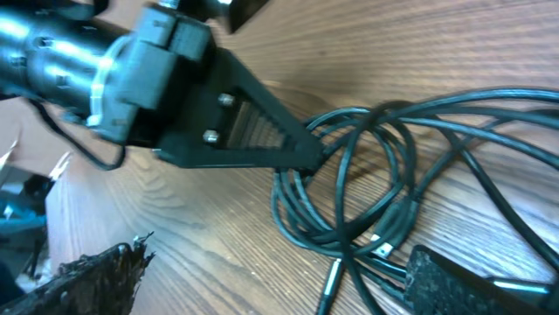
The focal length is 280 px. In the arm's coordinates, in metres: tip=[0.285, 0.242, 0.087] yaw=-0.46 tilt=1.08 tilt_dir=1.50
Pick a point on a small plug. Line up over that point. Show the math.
Small plug: pixel (382, 250)
Spot straight below the gripper: (375, 285)
Error right in the image ≈ 0.008 m
Error up in the image ≈ 0.017 m
Image right, in the arm's axes = (cos(yaw), sin(yaw)) = (cos(-0.46), sin(-0.46)) = (0.896, -0.444)
Image up, in the arm's axes = (-sin(yaw), cos(yaw)) = (0.444, 0.896)
Move = error right × image right + error up × image up = 0.008 × (0.896, -0.444) + 0.017 × (0.444, 0.896) = (0.015, 0.012) m
Goal = tip + move = (0.285, 0.242) + (0.015, 0.012) = (0.300, 0.254) m
Length of the move = √(0.015² + 0.012²) = 0.019 m
Lined up before the move (within 0.02 m)? 0.019 < 0.02, so yes
